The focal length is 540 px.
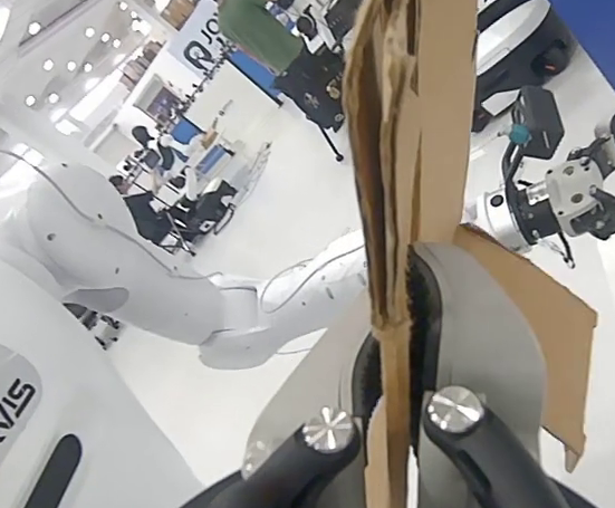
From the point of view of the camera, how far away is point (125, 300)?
56.4 cm

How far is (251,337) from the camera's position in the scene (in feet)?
2.194

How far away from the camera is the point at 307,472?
0.080 meters

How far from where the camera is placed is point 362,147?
95 millimetres

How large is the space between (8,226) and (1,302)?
15.2 cm

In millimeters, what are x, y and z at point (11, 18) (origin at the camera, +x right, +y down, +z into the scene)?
(-2727, -2176, 5394)

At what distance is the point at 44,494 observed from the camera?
0.311 m

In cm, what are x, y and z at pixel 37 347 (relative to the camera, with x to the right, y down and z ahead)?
(-16.1, 5.9, 34.0)

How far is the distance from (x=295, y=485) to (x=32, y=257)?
466 mm

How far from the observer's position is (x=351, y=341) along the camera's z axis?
10.8 centimetres

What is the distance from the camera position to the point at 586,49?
137.6 cm

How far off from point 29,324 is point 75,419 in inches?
2.59

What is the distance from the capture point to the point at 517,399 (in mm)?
94

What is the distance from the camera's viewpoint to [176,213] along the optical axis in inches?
203.59

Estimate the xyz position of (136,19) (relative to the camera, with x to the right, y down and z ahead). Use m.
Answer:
(-1.756, -2.451, 6.053)
